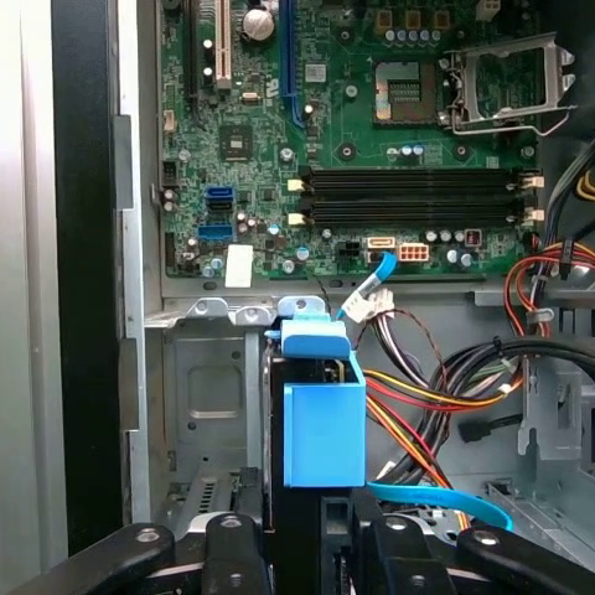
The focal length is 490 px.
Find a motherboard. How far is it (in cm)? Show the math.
Pixel: (311, 149)
Opposite edges: (161, 140), (534, 140)
Size in the image = 534 - 161 = 373 px
True size ≈ 24.2 cm
Depth = focal length × true size / size in the image = 490 × 24.2 / 373 = 31.8 cm
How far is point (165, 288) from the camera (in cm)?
32.2
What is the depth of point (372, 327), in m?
0.33
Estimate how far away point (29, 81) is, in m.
0.33
